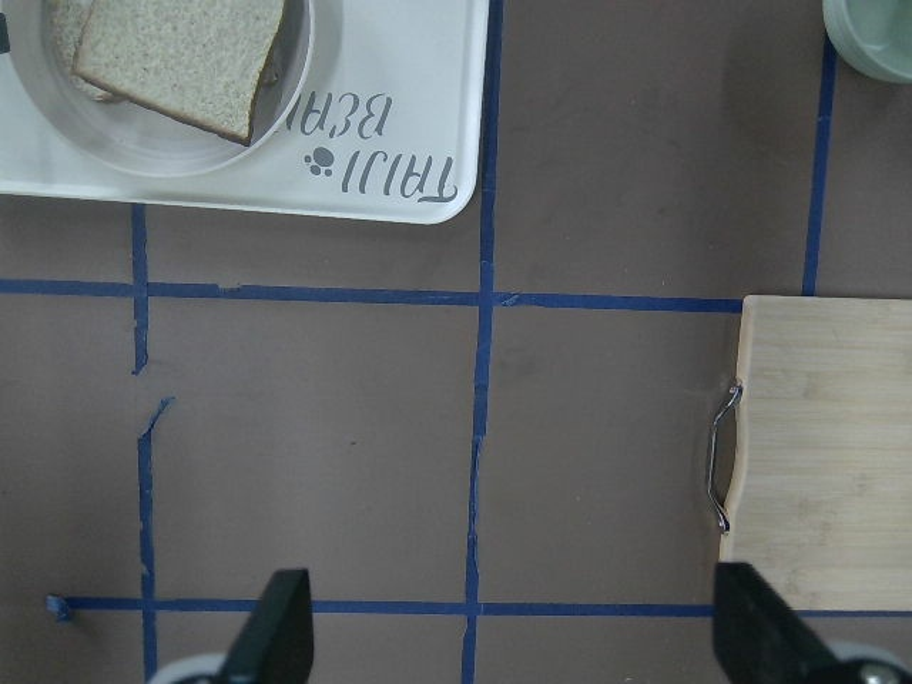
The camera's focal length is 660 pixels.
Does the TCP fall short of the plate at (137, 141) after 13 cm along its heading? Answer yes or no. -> Yes
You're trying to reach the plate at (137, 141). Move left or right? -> Left
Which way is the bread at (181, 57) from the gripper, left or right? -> Left
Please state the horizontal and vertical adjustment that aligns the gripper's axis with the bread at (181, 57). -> 18.3 cm left, 20.4 cm up
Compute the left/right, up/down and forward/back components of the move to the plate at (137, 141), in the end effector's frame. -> 23.3 cm left, 16.2 cm up, 31.3 cm forward
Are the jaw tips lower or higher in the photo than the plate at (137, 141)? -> Lower
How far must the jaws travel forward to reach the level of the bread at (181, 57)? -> Approximately 27.0 cm
